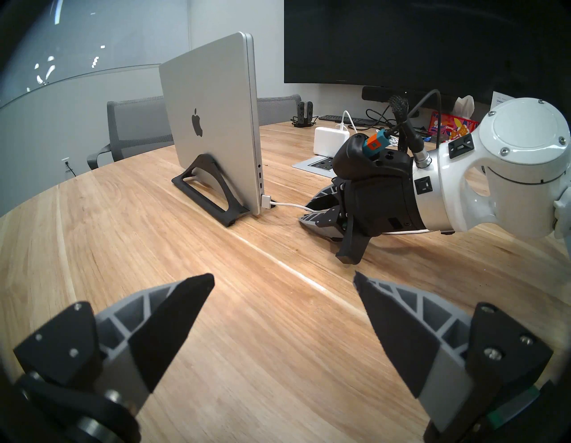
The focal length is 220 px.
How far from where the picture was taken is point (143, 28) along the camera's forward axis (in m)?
1.62

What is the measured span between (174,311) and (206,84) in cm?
30.1

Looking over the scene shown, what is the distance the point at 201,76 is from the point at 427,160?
298 mm

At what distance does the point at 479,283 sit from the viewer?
21.5 centimetres

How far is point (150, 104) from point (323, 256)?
1.50m

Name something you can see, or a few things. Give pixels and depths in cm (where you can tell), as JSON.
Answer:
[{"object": "black stand", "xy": [209, 192]}, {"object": "MacBook", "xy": [212, 123], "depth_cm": 30.5}]

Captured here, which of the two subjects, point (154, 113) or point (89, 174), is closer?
point (89, 174)

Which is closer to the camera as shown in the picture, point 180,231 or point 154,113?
point 180,231

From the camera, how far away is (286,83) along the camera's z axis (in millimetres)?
1474

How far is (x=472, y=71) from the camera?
0.73 meters

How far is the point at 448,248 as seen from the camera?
0.27 m

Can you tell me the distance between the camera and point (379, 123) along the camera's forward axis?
1147mm

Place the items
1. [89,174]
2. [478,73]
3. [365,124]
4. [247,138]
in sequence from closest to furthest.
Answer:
1. [247,138]
2. [89,174]
3. [478,73]
4. [365,124]

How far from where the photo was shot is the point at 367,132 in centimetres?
96.4

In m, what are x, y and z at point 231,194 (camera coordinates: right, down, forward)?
(-0.078, -0.038, 0.324)

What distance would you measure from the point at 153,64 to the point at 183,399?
8.795 feet

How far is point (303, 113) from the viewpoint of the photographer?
3.279 ft

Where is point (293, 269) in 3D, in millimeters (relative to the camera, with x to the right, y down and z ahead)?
(11, 55, 240)
